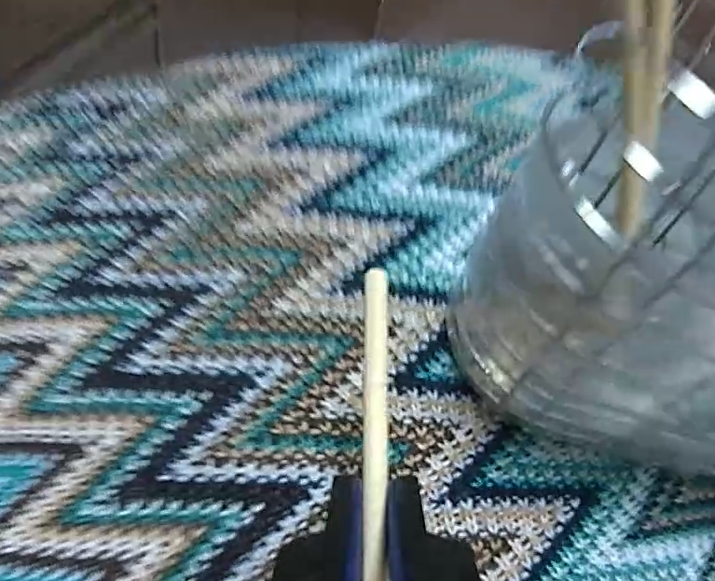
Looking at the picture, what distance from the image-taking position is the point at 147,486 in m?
0.16

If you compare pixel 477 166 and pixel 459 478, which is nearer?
pixel 459 478

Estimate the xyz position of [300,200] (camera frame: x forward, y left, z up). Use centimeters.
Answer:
(23.0, 2.3, 3.6)

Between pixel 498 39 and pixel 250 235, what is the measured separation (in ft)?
2.94

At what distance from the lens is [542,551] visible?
16.4cm

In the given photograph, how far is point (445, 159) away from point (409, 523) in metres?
0.19

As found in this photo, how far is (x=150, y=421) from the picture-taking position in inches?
6.69

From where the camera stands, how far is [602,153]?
0.13 m

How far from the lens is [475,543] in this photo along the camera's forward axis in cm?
16.3

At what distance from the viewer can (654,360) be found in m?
0.15

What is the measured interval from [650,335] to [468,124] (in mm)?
166

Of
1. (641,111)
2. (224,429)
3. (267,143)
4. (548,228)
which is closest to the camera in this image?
(641,111)

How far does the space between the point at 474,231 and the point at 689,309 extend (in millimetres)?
115

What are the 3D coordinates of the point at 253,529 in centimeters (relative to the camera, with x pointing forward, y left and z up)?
(15.6, 3.1, -6.9)

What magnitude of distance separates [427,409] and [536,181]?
0.08 m

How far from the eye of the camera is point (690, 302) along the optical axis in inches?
5.17

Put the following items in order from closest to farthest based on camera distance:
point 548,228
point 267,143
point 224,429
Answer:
point 548,228, point 224,429, point 267,143

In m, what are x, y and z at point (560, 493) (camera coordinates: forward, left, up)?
(0.176, -0.069, -0.068)

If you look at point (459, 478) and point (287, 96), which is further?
point (287, 96)

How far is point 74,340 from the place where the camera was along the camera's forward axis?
0.593ft

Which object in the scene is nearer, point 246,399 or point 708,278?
point 708,278

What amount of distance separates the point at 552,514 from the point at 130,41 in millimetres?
466

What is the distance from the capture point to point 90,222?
0.688 ft
